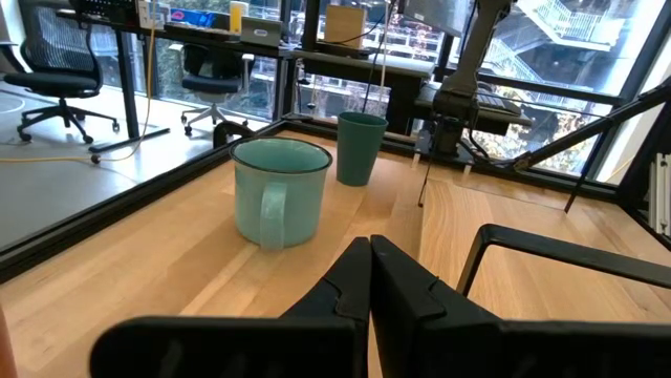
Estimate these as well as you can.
Give the depth of the teal mug @ 278,201 relative to the camera. I need it in cm. Round it. Number only.
=> 33
the teal mug @ 278,201 how wide
I need it in cm. Round it. Number only.
=> 9
